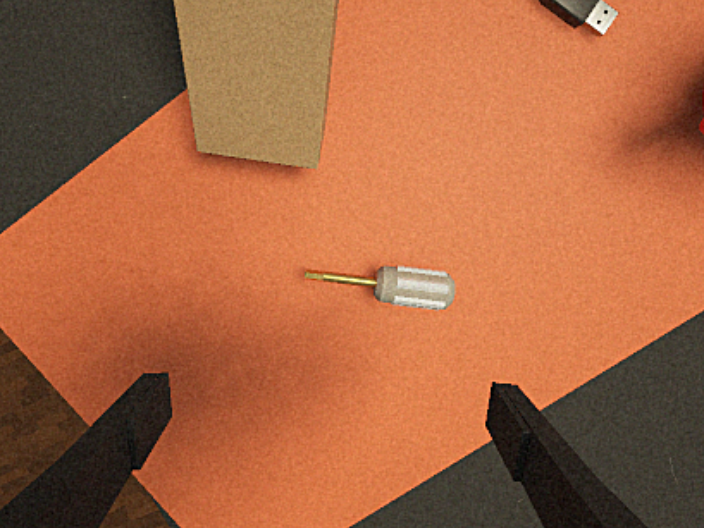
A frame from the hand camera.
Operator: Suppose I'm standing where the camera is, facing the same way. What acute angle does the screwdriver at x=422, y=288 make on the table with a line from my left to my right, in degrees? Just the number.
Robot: 8
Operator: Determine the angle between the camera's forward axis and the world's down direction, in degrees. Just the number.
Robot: 11
